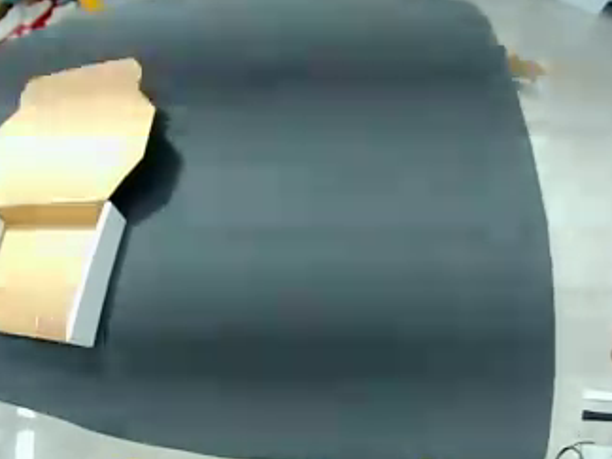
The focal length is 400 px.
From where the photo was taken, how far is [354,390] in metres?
0.319

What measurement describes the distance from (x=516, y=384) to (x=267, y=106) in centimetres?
40.0

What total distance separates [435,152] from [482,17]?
343 mm

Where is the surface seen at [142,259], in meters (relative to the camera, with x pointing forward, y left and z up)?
(0.378, 0.165, -0.026)

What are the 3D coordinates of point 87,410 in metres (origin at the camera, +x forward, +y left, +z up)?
(0.313, 0.214, -0.168)

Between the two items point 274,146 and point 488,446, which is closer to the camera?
point 488,446

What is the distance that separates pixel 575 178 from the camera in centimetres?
130.2

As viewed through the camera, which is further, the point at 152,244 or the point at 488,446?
the point at 152,244

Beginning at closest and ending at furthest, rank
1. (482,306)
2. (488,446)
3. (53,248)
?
(488,446)
(482,306)
(53,248)

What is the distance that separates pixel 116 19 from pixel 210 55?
262 mm

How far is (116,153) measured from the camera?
1.217ft

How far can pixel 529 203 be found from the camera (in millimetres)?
396

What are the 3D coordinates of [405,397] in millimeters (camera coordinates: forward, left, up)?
(314, -89, -142)

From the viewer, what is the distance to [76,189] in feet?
1.201

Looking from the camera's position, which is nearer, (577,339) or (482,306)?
(482,306)

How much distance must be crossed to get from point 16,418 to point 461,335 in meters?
1.414

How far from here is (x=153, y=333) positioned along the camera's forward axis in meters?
0.345

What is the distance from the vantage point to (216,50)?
0.514 meters

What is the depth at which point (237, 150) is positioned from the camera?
1.412 ft

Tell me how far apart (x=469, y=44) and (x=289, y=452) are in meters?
0.582

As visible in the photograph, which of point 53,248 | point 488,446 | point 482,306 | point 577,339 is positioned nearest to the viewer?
point 488,446

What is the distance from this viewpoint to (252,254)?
0.375m

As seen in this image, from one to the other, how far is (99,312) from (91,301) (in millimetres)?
20
